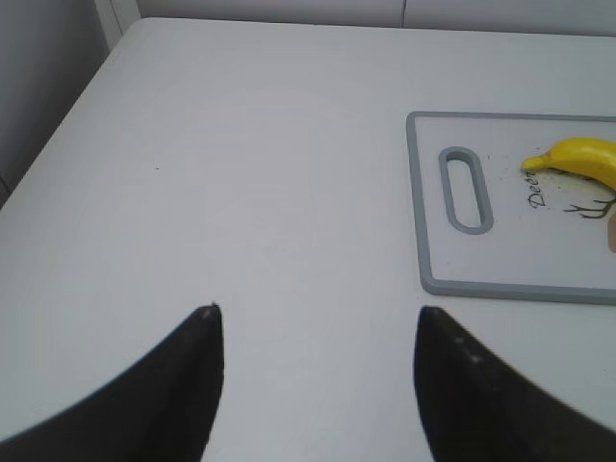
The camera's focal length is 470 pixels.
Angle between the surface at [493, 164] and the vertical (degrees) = 89
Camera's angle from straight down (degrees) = 38
